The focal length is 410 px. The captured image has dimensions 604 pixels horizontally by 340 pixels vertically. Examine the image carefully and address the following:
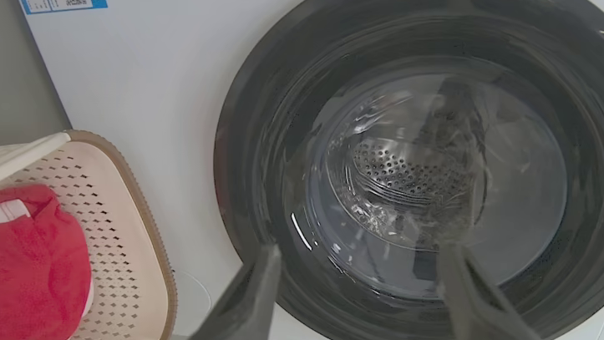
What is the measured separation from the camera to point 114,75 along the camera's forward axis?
1.812 feet

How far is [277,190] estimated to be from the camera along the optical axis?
53.6 centimetres

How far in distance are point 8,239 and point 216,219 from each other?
23.5 cm

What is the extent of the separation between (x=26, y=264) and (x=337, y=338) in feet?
1.333

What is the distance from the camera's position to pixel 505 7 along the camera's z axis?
15.57 inches

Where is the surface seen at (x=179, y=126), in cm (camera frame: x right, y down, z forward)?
(-15.2, -5.3, 55.9)

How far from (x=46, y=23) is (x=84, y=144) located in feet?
0.519

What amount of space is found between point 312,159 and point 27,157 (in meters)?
0.285

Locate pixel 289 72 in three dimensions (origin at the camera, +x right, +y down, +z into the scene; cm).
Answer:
(-1.2, -10.4, 46.8)

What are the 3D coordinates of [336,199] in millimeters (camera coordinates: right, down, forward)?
(48, 41, 574)

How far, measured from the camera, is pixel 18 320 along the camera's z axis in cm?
45.1

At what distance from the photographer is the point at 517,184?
48.2 centimetres

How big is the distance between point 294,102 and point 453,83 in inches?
7.14

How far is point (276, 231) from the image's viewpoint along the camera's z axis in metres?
0.558

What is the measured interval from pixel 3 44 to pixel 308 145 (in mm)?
370

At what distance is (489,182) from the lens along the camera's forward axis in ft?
1.661

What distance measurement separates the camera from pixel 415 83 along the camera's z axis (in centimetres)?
47.9

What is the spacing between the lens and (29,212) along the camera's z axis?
49.9cm
